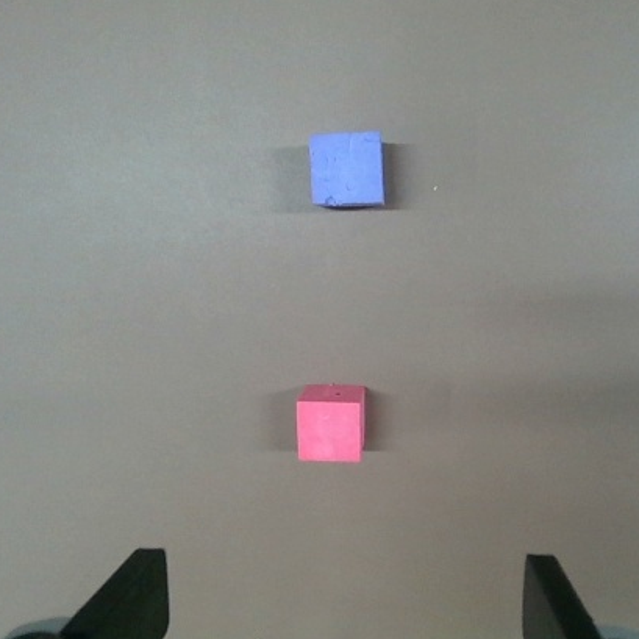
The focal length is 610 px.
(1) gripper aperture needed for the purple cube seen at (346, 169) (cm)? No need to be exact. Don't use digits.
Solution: six centimetres
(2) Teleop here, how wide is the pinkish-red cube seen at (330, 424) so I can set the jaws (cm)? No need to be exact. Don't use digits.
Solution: six centimetres
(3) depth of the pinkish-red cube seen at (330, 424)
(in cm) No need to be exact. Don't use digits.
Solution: fifty-seven centimetres
